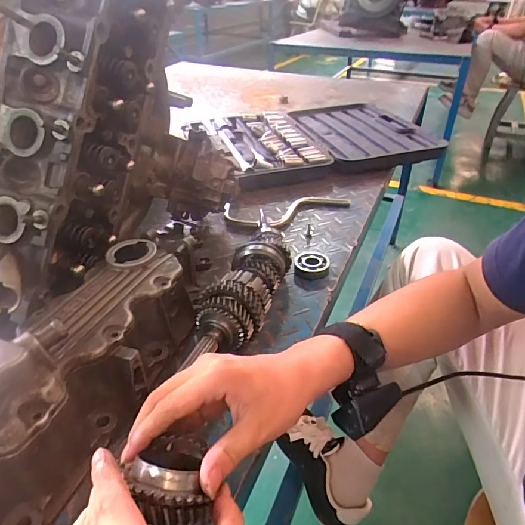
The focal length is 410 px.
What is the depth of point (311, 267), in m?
0.60
